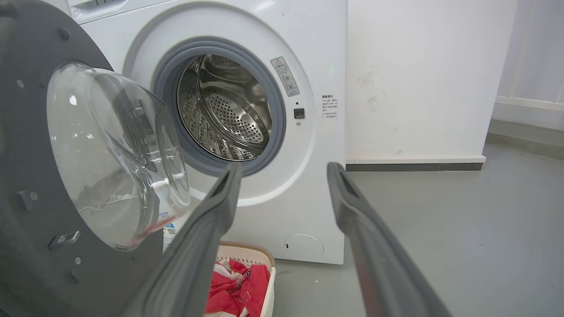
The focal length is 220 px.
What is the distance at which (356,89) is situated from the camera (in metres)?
0.954

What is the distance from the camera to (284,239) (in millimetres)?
624

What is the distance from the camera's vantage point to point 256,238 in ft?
2.120

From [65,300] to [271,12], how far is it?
1.546 ft

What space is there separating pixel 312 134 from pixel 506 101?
4.889 feet

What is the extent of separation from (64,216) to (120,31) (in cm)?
44.1

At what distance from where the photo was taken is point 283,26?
0.389 m

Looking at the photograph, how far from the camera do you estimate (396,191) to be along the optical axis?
37.21 inches

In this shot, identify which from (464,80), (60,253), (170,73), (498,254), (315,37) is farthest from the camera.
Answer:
(464,80)

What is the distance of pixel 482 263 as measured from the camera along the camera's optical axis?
59.2 cm

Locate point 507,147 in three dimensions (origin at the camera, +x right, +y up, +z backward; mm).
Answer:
(1255, 48, -1142)

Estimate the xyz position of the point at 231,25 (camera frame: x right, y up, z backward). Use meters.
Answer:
(-0.095, 0.255, -0.420)

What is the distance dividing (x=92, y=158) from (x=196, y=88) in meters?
0.712

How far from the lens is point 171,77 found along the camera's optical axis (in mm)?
519

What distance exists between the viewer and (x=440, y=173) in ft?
3.338

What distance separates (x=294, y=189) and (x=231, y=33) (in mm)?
369

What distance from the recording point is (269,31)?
408 mm

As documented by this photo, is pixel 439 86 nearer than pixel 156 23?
No

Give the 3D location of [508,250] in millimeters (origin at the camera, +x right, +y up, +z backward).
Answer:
(687, -286, -614)

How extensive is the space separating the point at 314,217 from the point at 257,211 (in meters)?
0.157

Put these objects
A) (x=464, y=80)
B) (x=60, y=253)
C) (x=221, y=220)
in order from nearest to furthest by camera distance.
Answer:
1. (x=221, y=220)
2. (x=60, y=253)
3. (x=464, y=80)

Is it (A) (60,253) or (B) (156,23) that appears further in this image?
(B) (156,23)

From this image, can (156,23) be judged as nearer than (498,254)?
Yes
